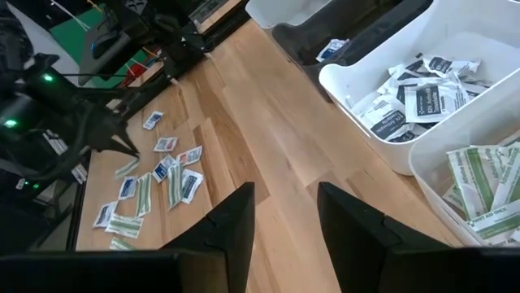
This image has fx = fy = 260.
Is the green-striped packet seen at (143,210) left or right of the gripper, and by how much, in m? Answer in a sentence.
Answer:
The off-center distance of the green-striped packet seen at (143,210) from the gripper centerline is 0.224 m left.
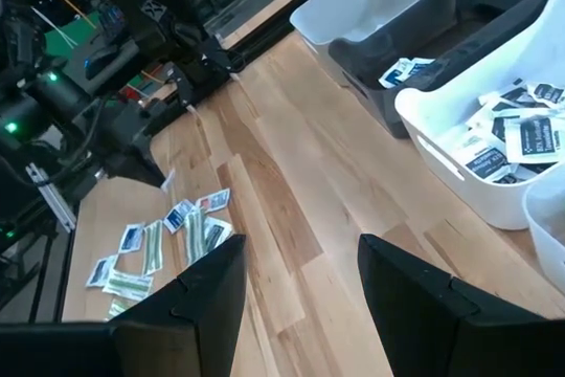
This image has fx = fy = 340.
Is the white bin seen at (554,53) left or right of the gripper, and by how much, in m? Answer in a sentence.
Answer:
The off-center distance of the white bin seen at (554,53) from the gripper centerline is 0.256 m right.
